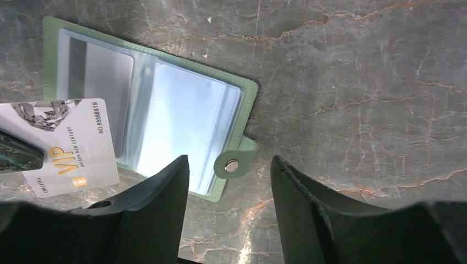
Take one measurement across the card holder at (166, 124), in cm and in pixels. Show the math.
Physical span ≈ 17.3 cm
Edges: (45, 80), (257, 149)
Apparent span = √((257 - 45)² + (149 - 80)²) = 223 px
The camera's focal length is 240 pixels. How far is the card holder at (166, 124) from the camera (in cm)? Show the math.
Distance from the camera = focal length · physical span / apparent span = 240 · 17.3 / 223 = 18.6 cm
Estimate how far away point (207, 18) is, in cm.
16.0
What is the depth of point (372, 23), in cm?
14.8
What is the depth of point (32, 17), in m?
0.18
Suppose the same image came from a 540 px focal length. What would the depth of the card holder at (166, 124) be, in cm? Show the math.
Distance from the camera = focal length · physical span / apparent span = 540 · 17.3 / 223 = 41.9 cm
